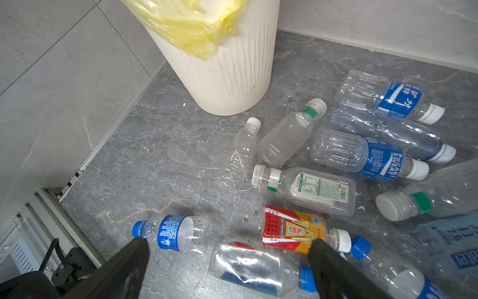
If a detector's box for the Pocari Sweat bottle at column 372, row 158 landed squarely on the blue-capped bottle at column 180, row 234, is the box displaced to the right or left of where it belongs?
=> Left.
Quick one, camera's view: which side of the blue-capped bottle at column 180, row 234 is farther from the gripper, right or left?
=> Left.
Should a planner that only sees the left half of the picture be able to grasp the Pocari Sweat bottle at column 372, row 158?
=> No.
